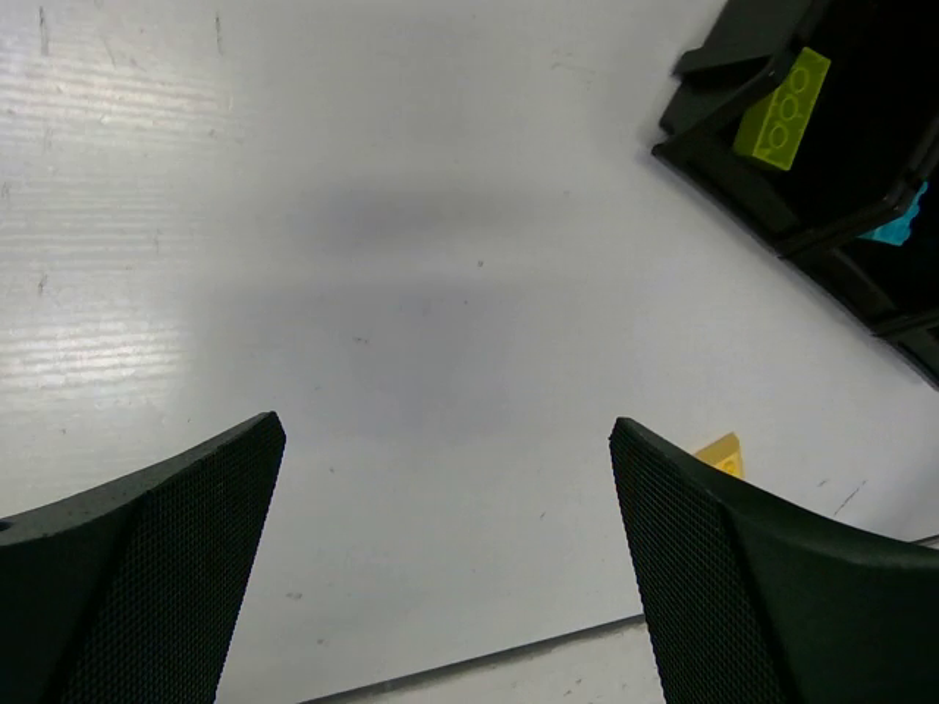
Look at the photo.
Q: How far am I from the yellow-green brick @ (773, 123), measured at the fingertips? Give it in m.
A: Around 0.301 m.
